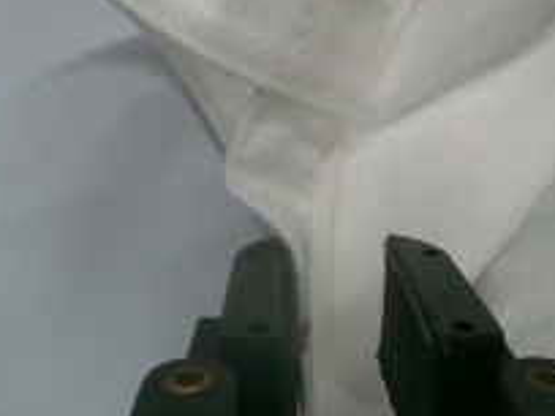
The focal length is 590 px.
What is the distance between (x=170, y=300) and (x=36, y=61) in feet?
0.267

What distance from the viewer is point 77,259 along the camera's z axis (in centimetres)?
15.8

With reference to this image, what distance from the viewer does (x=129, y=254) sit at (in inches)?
6.36

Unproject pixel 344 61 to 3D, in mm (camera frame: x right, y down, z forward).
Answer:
(13, -28, 116)

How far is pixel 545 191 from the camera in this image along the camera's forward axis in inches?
4.95

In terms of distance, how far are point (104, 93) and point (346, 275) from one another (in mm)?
99

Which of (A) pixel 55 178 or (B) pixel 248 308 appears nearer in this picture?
(B) pixel 248 308

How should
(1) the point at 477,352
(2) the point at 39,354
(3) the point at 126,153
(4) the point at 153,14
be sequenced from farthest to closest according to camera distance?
(3) the point at 126,153
(2) the point at 39,354
(4) the point at 153,14
(1) the point at 477,352

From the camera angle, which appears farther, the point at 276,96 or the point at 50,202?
the point at 50,202

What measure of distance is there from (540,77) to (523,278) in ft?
0.142

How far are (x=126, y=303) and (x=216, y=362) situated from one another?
0.297 ft

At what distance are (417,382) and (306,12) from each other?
0.065 meters

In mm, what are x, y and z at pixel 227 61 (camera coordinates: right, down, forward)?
(-9, -25, 105)

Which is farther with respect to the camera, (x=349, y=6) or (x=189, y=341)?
(x=189, y=341)

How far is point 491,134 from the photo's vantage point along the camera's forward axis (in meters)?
0.126

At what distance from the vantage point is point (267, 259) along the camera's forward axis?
0.100 metres

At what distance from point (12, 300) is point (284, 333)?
0.101 m

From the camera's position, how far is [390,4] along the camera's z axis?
0.389ft

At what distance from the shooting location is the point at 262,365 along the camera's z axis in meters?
0.076

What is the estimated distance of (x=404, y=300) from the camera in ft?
0.293

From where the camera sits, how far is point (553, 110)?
0.125m

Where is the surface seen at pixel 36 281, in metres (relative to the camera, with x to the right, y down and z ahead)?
(-0.063, 0.019, 0.154)

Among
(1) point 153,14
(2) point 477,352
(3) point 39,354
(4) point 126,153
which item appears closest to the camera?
(2) point 477,352
